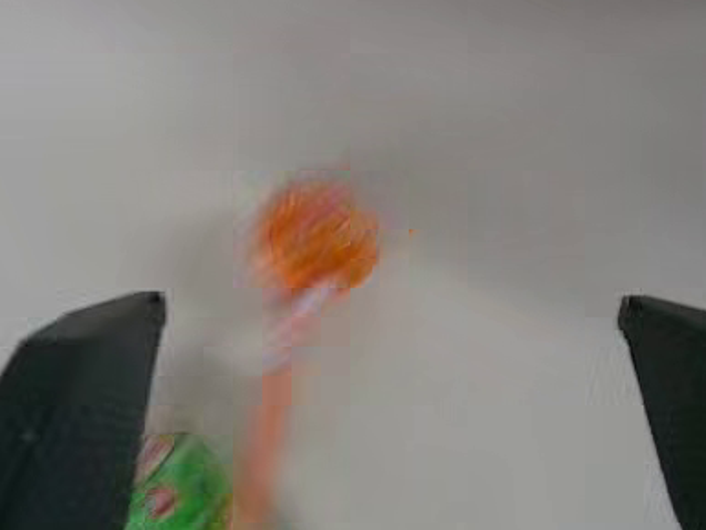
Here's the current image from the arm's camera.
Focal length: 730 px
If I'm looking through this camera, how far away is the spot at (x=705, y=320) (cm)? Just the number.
8.6
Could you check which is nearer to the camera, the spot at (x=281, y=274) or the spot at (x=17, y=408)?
spot at (x=17, y=408)
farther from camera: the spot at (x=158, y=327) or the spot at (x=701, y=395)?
spot at (x=158, y=327)
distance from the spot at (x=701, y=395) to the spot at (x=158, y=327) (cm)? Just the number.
7.0
